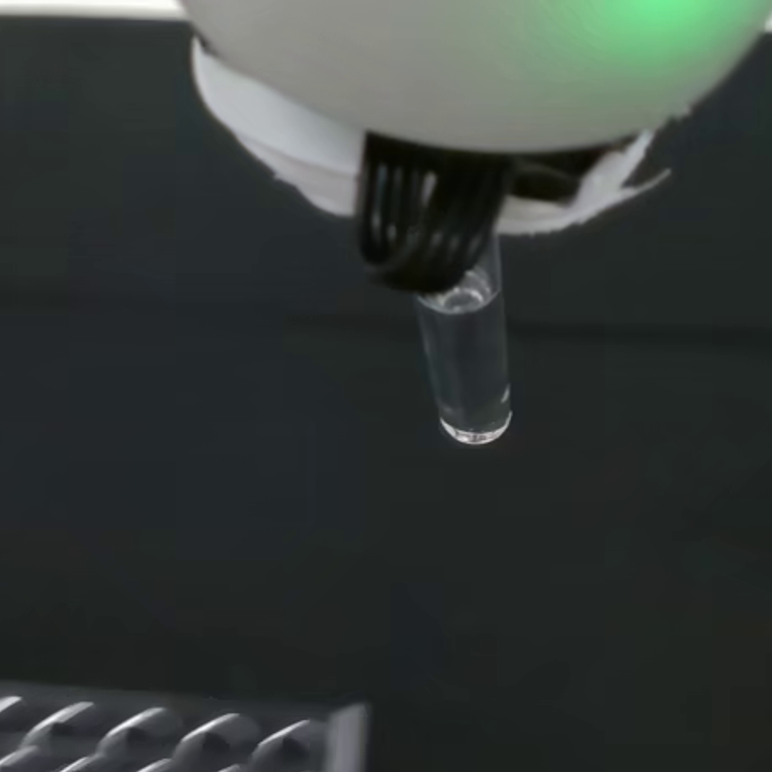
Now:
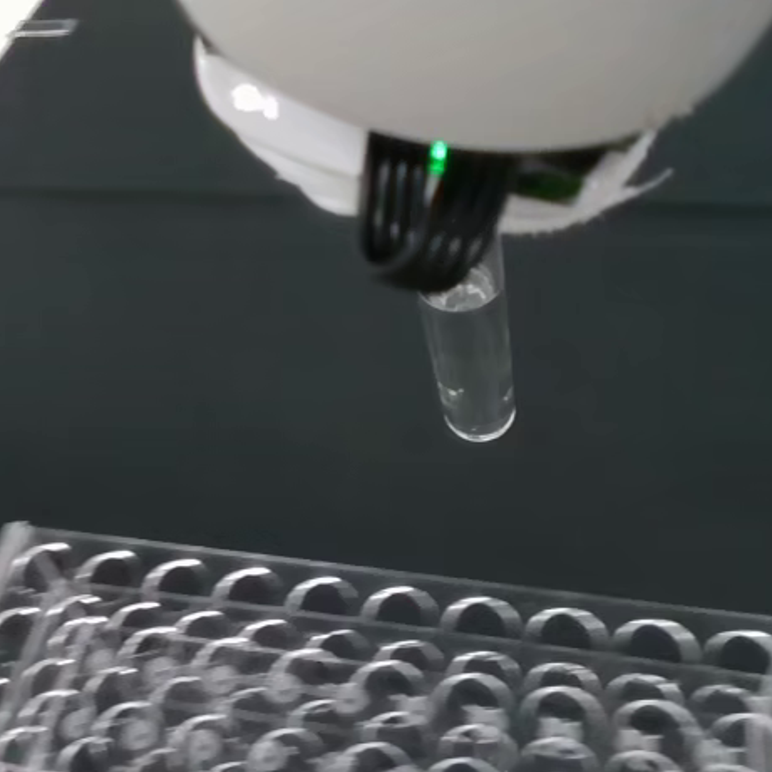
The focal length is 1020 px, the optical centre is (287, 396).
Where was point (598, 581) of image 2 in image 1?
[228, 673]
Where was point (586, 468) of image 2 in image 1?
[230, 562]
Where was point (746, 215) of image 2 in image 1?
[393, 324]
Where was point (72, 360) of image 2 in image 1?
out of view
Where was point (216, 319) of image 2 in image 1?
out of view
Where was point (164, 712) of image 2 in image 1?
out of view
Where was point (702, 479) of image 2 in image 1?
[330, 570]
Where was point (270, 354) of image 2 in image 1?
out of view
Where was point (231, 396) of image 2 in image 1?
out of view
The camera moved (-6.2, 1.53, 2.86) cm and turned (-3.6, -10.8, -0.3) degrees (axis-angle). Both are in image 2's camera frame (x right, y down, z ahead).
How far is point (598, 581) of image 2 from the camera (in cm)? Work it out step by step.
Same point in image 1: (228, 673)
Lens distortion: small
Corrected for the turn = (228, 673) rotated by (3.6, 10.8, 0.3) degrees = (419, 607)
Shift in x = 419 − 598 = -179 px
Pixels from centre = 419 − 287 = 132 px
Depth = (focal length × move right − pixels from centre × move ahead) / shift = (1020 × (-6.2) − 132 × 2.86) / (-179) = (-6324 − 377.52) / (-179) = -6701.52 / (-179) = 37.4 cm
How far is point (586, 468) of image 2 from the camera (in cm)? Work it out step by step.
Same point in image 1: (230, 562)
Lens distortion: small
Corrected for the turn = (230, 562) rotated by (3.6, 10.8, 0.3) degrees = (422, 498)
Shift in x = 422 − 586 = -164 px
Pixels from centre = 422 − 287 = 135 px
Depth = (focal length × move right − pixels from centre × move ahead) / shift = (1020 × (-6.2) − 135 × 2.86) / (-164) = (-6324 − 386.1) / (-164) = -6710.1 / (-164) = 40.9 cm
